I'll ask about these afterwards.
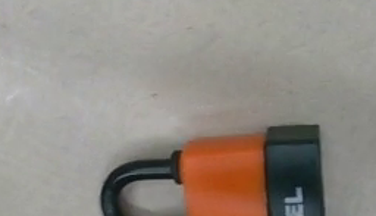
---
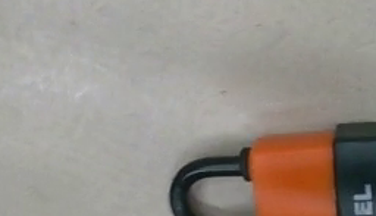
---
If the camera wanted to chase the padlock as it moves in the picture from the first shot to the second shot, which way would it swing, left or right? Right.
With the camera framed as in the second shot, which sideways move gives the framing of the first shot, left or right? Right.
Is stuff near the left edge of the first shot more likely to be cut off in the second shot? No.
